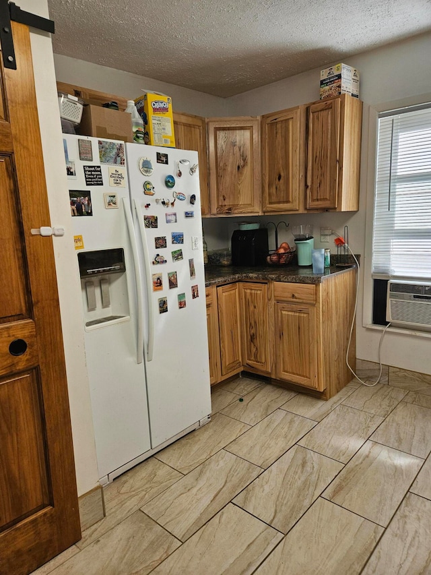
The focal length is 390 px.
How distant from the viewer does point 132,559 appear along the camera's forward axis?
1599mm

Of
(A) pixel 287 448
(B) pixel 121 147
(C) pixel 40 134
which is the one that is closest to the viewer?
(C) pixel 40 134

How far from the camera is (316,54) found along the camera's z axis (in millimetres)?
2797

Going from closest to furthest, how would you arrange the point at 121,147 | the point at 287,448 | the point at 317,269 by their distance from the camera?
the point at 121,147
the point at 287,448
the point at 317,269

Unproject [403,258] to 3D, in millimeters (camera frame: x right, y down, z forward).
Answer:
(1391, -215, 2873)

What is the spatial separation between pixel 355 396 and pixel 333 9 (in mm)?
2505

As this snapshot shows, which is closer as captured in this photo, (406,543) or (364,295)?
(406,543)

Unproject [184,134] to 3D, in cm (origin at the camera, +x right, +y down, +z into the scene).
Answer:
(-24, -118, 298)

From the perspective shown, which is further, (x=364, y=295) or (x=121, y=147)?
(x=364, y=295)

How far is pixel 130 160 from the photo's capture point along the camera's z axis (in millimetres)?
1977

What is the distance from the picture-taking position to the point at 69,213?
163 centimetres

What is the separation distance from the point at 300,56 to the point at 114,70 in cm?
137

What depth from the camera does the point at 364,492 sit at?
1.91 meters

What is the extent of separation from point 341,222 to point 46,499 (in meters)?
2.69

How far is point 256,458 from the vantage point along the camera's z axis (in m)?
2.23

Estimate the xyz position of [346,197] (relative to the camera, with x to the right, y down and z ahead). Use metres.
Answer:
(0.96, -0.66, 2.84)

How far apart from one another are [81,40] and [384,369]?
312 cm

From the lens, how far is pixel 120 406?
2023 millimetres

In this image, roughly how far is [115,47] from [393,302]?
2629mm

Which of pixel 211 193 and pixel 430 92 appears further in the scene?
pixel 211 193

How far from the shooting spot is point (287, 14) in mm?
2186

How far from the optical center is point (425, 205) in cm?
272

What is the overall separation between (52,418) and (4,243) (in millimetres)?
729
